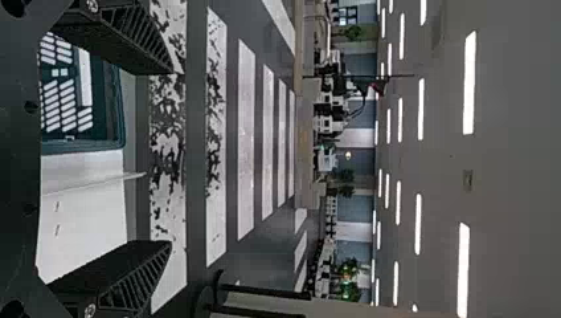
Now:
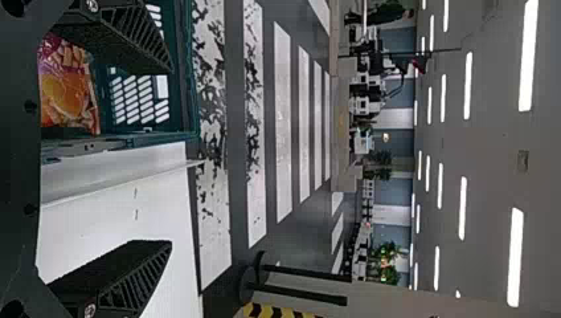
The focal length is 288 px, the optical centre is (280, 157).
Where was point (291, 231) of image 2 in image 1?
[253, 248]
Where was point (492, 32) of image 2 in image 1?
[440, 62]
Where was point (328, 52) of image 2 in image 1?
[293, 72]
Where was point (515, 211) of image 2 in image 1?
[462, 226]
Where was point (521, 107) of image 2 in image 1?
[465, 131]
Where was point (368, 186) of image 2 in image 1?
[332, 203]
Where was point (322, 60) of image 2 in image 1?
[286, 79]
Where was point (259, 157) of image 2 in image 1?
[220, 172]
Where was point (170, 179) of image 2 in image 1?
[102, 192]
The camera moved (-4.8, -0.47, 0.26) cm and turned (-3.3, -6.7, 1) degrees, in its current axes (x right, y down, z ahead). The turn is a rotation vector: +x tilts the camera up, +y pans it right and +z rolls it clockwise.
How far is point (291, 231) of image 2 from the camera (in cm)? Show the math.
In image 1: (253, 248)
Lens distortion: small
Corrected for the turn = (253, 248) rotated by (3.3, 6.7, -1) degrees = (288, 230)
Parallax in x = 288 − 291 = -3 px, too small to triangulate
Depth ≈ 379.2 cm
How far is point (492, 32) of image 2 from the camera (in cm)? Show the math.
In image 1: (440, 62)
Lens distortion: small
Corrected for the turn = (440, 62) rotated by (3.3, 6.7, -1) degrees = (490, 32)
Parallax in x = 490 − 492 = -2 px, too small to triangulate
Depth ≈ 433.1 cm
